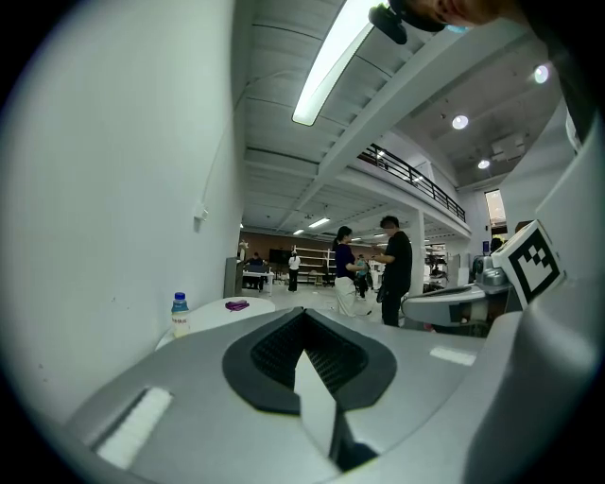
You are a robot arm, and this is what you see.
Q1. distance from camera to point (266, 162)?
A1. 187.6cm

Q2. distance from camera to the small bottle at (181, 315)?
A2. 39.1cm

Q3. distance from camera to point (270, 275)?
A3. 473.5cm

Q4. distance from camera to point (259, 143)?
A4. 169.1cm

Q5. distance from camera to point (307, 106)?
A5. 83.8cm

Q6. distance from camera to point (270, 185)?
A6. 295.6cm

